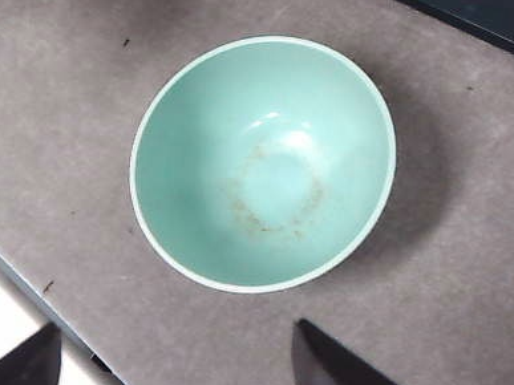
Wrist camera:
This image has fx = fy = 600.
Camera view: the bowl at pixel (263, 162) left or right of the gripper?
right
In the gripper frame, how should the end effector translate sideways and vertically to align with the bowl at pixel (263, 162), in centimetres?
right by 4.8 centimetres, down by 2.7 centimetres
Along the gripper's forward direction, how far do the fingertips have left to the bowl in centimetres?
roughly 20.4 centimetres
